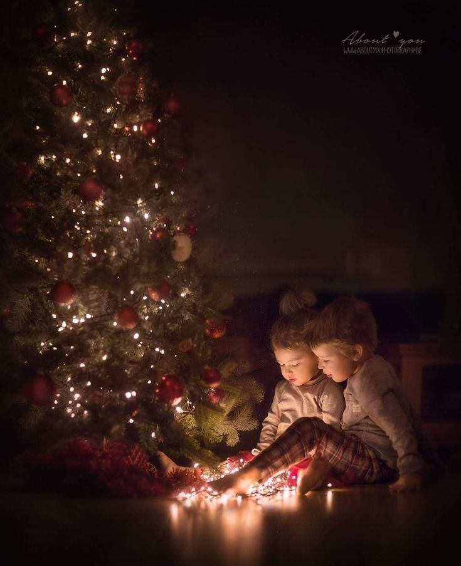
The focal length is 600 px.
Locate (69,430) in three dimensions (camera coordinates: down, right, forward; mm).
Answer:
(475, -517, 1920)

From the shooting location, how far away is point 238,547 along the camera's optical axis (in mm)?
1516

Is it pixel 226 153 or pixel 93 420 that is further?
pixel 226 153

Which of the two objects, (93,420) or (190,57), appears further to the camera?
(190,57)

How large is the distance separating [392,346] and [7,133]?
1.65m

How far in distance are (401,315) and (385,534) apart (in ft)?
3.44

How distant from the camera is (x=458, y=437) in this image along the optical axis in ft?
8.01

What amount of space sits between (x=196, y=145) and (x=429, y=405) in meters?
1.46

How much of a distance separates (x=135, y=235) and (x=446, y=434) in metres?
1.51

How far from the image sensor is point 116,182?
191cm

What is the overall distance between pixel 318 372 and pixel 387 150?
100 centimetres

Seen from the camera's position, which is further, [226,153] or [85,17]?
[226,153]

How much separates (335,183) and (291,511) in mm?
1379

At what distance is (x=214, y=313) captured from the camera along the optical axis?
2.12 m

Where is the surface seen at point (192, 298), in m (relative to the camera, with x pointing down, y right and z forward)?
(0.05, -0.13, 2.08)

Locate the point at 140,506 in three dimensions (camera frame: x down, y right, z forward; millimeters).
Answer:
(686, -275, 1831)

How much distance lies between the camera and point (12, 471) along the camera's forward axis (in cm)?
209

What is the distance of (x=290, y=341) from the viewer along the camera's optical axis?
2.23 metres

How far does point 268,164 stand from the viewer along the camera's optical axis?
8.42 ft

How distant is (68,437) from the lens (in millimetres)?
1911

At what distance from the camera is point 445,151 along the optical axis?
2.54 m
